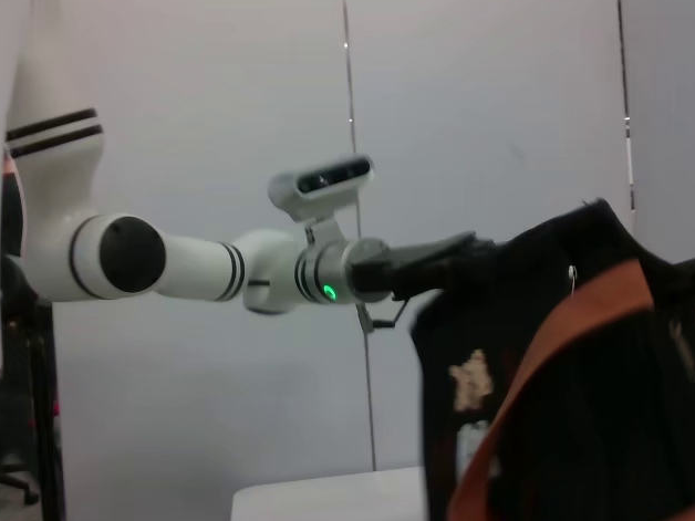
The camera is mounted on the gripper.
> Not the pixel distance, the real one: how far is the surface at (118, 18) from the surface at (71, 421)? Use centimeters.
54.9 cm
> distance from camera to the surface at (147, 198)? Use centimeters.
91.3 cm
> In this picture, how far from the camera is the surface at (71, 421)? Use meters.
0.934 m
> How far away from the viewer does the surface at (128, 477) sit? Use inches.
37.1 in
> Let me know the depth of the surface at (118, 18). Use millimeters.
894 mm
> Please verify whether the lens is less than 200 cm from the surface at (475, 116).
Yes
